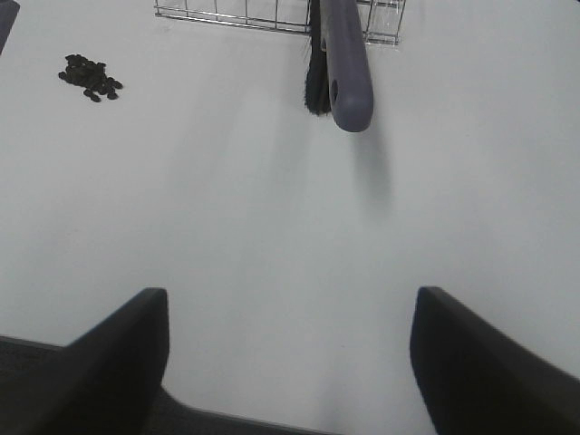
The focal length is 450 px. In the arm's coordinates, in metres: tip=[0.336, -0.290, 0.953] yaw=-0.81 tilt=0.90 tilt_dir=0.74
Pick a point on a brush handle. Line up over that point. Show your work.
Brush handle: at (343, 44)
Going straight down, the gripper lands at: (274, 414)
Offset right in the picture ≈ 0.044 m
Offset up in the picture ≈ 0.227 m
Picture right, in the arm's axes = (cos(yaw), sin(yaw)) = (cos(-0.81), sin(-0.81)) = (0.689, -0.724)
Picture up, in the arm's axes = (-sin(yaw), cos(yaw)) = (0.724, 0.689)
Move = offset right × picture right + offset up × picture up = 0.044 × (0.689, -0.724) + 0.227 × (0.724, 0.689) = (0.195, 0.125) m
Goal = tip + move = (0.336, -0.290) + (0.195, 0.125) = (0.531, -0.165) m
Length of the move = √(0.195² + 0.125²) = 0.232 m
Lined up before moving (within 0.02 m)? 0.232 ≥ 0.02, so no
